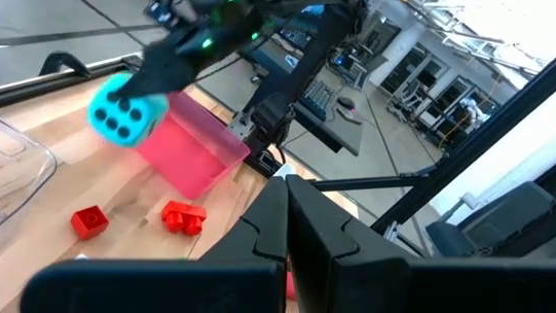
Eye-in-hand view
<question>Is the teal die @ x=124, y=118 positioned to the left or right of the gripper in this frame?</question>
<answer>Left.</answer>
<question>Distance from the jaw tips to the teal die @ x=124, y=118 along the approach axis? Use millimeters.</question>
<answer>322 mm.</answer>
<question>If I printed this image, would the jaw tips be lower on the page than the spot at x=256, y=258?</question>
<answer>No.</answer>
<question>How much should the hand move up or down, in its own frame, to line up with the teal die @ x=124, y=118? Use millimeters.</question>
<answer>80 mm down.</answer>
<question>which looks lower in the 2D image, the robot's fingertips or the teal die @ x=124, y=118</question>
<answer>The robot's fingertips.</answer>
